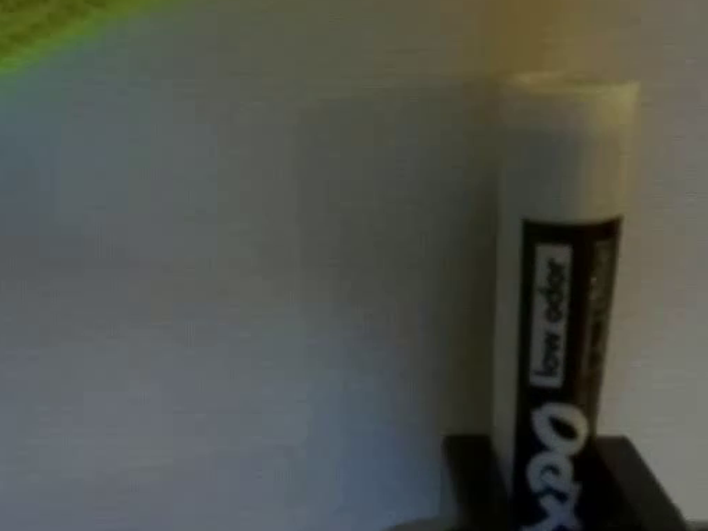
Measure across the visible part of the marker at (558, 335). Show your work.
Actual size ≈ 1.6 cm
Edge pixels: (495, 328), (605, 341)
Size in pixels = √((605 - 495)² + (341 - 328)²) = 111 px
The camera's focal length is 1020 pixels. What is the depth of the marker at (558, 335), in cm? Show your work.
Depth = focal length · actual size / size in pixels = 1020 · 1.6 / 111 = 14.7 cm
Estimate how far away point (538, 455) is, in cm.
15.4
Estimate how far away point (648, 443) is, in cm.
18.0
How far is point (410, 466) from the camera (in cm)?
17.7
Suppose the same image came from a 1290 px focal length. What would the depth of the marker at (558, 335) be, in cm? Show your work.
Depth = focal length · actual size / size in pixels = 1290 · 1.6 / 111 = 18.6 cm
